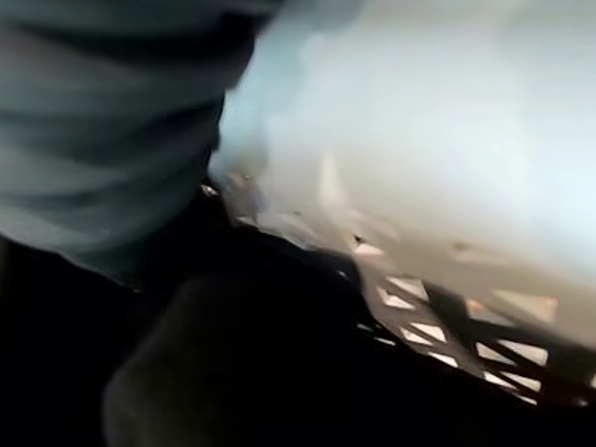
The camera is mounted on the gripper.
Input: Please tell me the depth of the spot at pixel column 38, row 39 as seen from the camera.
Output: 82mm.
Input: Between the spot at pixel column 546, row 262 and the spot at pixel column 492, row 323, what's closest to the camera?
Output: The spot at pixel column 546, row 262.
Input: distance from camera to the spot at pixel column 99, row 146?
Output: 103mm.
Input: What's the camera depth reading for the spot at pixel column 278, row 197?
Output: 96mm.
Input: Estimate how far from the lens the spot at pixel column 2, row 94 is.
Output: 94mm.
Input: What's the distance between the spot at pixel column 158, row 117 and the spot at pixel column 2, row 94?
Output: 28mm.
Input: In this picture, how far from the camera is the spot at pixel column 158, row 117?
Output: 97mm.
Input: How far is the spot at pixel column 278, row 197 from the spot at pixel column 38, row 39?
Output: 48mm.
